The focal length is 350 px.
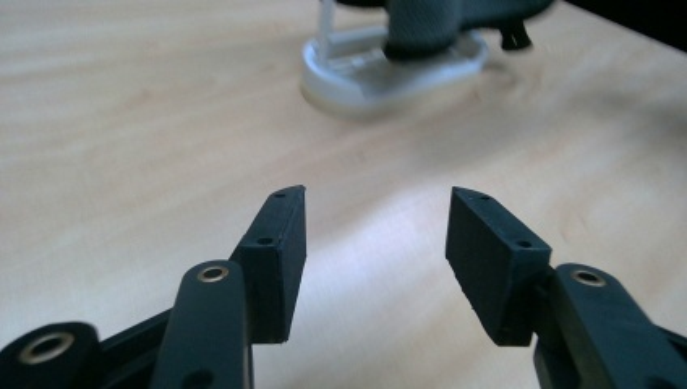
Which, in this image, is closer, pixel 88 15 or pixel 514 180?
pixel 514 180

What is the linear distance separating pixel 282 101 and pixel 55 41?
175mm

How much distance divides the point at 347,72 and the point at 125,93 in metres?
0.149

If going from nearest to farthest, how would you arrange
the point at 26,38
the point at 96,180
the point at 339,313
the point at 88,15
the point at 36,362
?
the point at 36,362
the point at 339,313
the point at 96,180
the point at 26,38
the point at 88,15

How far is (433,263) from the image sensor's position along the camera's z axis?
0.173 meters

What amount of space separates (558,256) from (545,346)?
0.141 meters

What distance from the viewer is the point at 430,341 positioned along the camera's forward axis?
148 millimetres

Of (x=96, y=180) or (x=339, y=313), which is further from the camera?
(x=96, y=180)

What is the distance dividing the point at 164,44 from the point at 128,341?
0.274 meters

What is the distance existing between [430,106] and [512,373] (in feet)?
0.610

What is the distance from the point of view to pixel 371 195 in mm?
197

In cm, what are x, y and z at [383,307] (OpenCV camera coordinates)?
(1.7, 4.9, 15.4)

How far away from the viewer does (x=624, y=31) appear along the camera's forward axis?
0.441 m

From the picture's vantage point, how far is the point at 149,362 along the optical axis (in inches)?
2.40

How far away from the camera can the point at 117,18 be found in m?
0.291

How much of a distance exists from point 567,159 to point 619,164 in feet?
0.136

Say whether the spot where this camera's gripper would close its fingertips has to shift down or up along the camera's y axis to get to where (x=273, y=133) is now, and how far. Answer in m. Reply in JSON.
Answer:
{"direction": "up", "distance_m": 0.046}

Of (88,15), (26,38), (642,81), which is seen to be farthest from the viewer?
(642,81)

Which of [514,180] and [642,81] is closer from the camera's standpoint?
[514,180]

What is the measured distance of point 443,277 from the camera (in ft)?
0.552

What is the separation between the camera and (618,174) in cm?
24.2

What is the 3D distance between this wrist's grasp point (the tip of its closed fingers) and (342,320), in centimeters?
5.8

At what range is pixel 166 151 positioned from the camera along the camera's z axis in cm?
19.8

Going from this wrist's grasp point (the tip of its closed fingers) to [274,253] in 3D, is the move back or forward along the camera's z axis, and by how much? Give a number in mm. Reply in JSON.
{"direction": "back", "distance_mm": 41}

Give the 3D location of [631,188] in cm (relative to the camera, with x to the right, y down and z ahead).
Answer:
(19.3, -0.4, 23.5)

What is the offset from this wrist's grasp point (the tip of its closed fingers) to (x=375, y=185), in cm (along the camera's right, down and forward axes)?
(0.8, -1.3, 8.9)

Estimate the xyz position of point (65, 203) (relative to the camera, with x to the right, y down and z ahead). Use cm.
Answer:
(-13.3, 0.4, 16.7)
